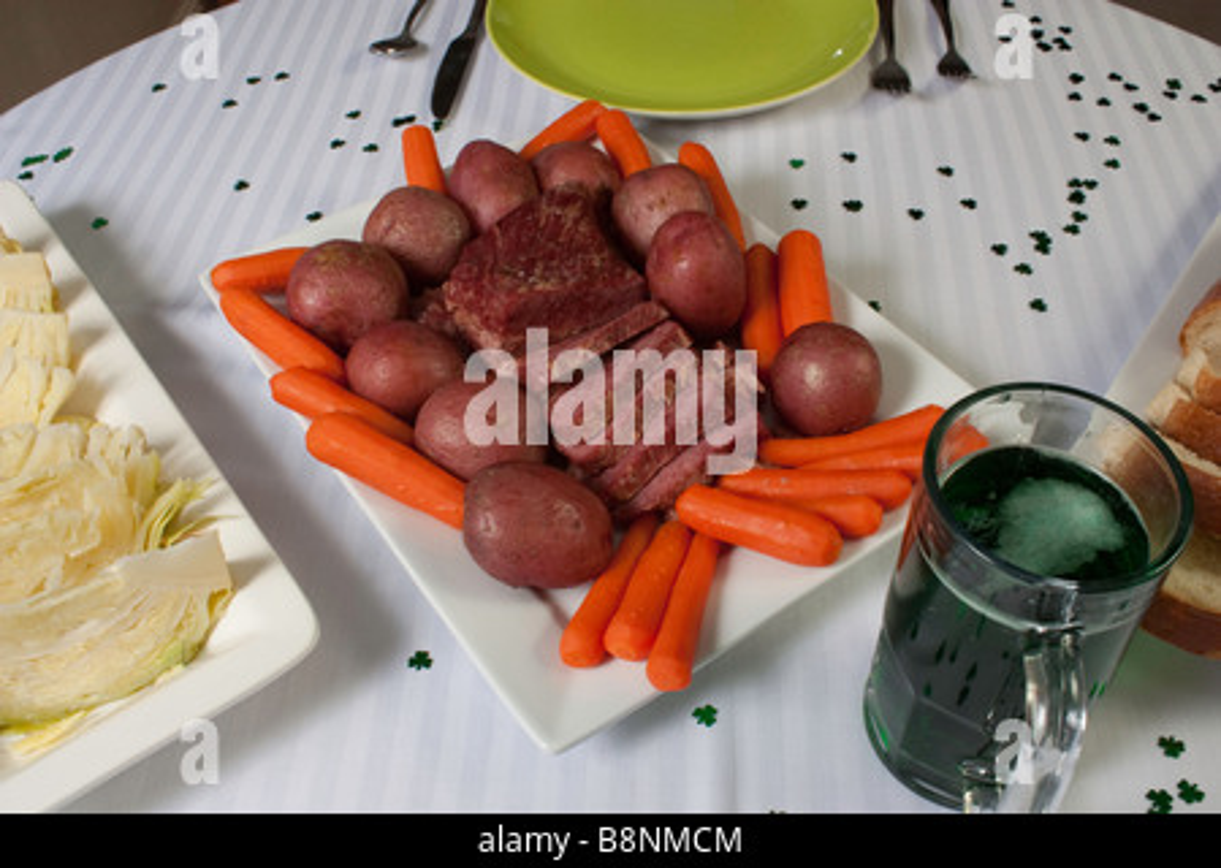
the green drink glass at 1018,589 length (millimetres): 137
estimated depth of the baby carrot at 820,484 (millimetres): 637
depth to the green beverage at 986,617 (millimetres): 508
